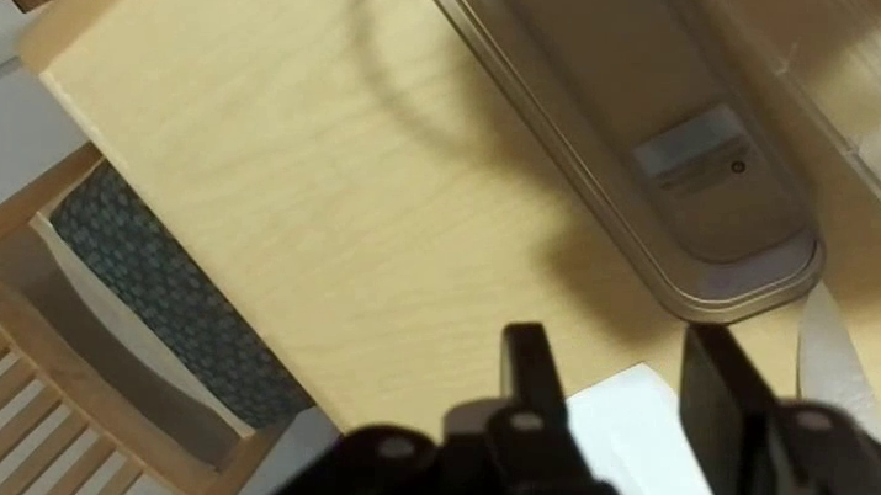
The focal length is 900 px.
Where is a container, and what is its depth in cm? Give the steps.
Location: (582, 26)
Opposite edges: (531, 126), (698, 3)
Span in the image = sqrt((698 - 531)^2 + (126 - 3)^2) = 207 px
True span ≈ 9.7 cm
Distance from the camera = focal length * true span / span in the image = 900 * 9.7 / 207 = 42.2 cm
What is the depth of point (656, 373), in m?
0.529
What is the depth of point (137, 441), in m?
1.224
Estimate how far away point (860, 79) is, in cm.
39.5
